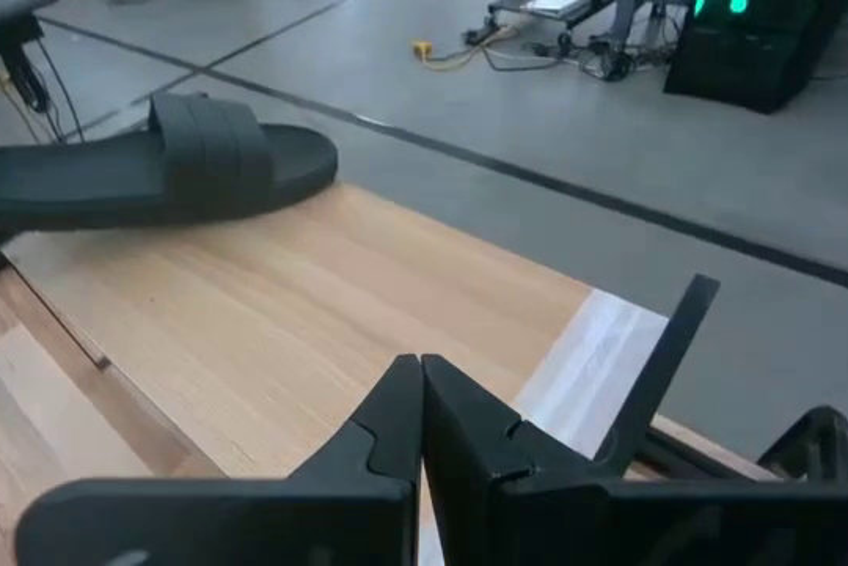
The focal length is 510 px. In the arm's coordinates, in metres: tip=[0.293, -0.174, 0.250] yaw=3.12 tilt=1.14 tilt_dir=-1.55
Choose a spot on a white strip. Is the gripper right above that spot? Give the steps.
White strip: pixel (573, 393)
Spot straight below the gripper: (426, 557)
Offset right in the picture ~ 0.073 m
Offset up in the picture ~ 0.067 m
Picture right, in the arm's axes = (cos(yaw), sin(yaw)) = (cos(3.12), sin(3.12)) = (-1.000, 0.022)
Picture up, in the arm's axes = (-sin(yaw), cos(yaw)) = (-0.022, -1.000)
Move = offset right * picture right + offset up * picture up = 0.073 * (-1.000, 0.022) + 0.067 * (-0.022, -1.000) = (-0.074, -0.065) m
Target = tip + move = (0.293, -0.174) + (-0.074, -0.065) = (0.219, -0.239) m
Distance to move = sqrt((-0.074)**2 + (-0.065)**2) = 0.098 m
Lined up (within 0.02 m)? 0.098 >= 0.02, so no
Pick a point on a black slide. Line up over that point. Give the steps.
Black slide: pixel (214, 165)
Spot straight below the gripper: (426, 557)
Offset right in the picture ~ -0.120 m
Offset up in the picture ~ 0.223 m
Picture right, in the arm's axes = (cos(yaw), sin(yaw)) = (cos(3.12), sin(3.12)) = (-1.000, 0.022)
Picture up, in the arm's axes = (-sin(yaw), cos(yaw)) = (-0.022, -1.000)
Move = offset right * picture right + offset up * picture up = -0.120 * (-1.000, 0.022) + 0.223 * (-0.022, -1.000) = (0.115, -0.226) m
Target = tip + move = (0.293, -0.174) + (0.115, -0.226) = (0.408, -0.400) m
Distance to move = sqrt(0.115**2 + (-0.226)**2) = 0.254 m
Lined up before the move (within 0.02 m)? 0.254 >= 0.02, so no
